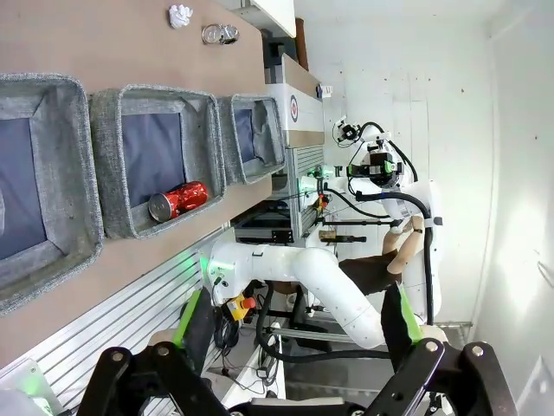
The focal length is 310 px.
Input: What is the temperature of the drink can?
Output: The photo can't show that.
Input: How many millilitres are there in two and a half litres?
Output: 2,500 millilitres
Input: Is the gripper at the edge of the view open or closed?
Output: The gripper is open, with its two fingers spread apart.
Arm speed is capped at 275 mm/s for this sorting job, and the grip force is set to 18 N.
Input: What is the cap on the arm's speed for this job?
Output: The arm's speed is capped at 275 mm/s.
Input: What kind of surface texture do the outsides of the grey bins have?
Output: They have a woven, fabric-like texture with mottled grey flecks.
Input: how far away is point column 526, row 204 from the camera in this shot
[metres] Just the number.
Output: 2.17
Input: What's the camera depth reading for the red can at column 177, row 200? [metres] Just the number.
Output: 0.53
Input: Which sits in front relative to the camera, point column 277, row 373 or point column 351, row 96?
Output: point column 277, row 373
